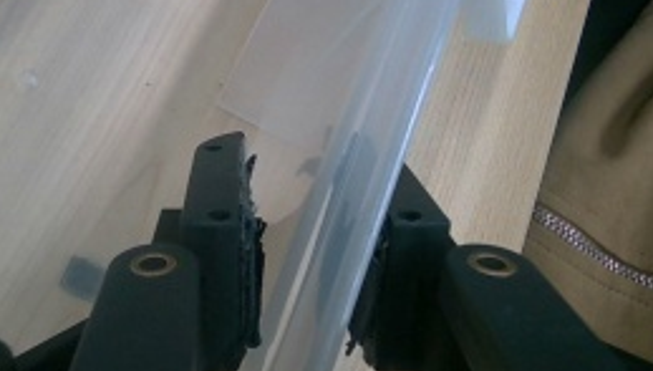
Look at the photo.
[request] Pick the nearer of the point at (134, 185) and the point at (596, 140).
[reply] point at (134, 185)
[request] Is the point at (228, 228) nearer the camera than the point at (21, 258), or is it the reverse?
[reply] point at (228, 228)
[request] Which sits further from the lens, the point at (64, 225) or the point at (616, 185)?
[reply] point at (616, 185)
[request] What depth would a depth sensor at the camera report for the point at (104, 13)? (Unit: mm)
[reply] 162
